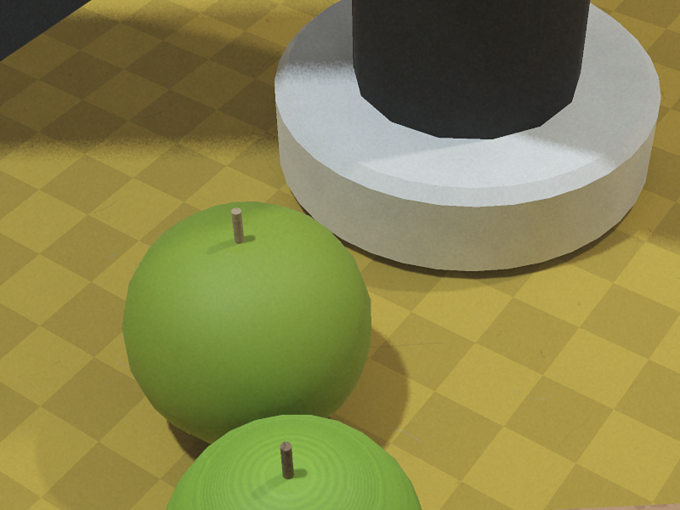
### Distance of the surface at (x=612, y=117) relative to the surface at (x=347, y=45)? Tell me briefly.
That's roughly 0.094 metres.

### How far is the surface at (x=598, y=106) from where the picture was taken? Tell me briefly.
I'd estimate 0.410 metres.

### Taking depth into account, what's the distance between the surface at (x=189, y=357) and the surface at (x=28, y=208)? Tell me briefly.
roughly 0.139 metres

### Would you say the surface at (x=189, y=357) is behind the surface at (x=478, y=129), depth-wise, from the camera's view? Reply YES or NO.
NO

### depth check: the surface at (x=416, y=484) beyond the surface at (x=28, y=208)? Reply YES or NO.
NO

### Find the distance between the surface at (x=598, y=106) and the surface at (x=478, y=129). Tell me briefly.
Around 0.043 metres, point to point.

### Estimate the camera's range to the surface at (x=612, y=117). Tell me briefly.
0.406 metres.

